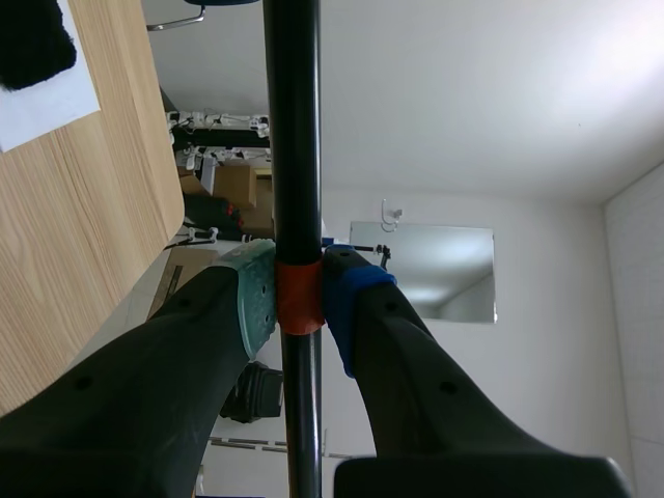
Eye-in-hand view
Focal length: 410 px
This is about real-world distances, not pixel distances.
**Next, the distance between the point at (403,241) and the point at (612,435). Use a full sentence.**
Measured point to point, the point at (403,241) and the point at (612,435) are 1.68m apart.

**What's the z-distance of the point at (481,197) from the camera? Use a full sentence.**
The point at (481,197) appears at a camera distance of 2.77m.

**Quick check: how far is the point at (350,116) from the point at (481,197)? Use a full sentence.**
The 3D distance between the point at (350,116) and the point at (481,197) comes to 1.22m.

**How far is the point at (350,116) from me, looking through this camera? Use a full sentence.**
From the viewpoint of this photo, the point at (350,116) is 2.04m away.

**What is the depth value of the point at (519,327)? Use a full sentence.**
Measured from the camera, the point at (519,327) is 2.55m away.

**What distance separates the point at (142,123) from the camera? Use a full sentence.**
Along the camera's viewing axis, the point at (142,123) is 0.55m out.

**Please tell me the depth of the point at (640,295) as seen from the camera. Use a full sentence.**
The photo places the point at (640,295) at a depth of 2.26m.

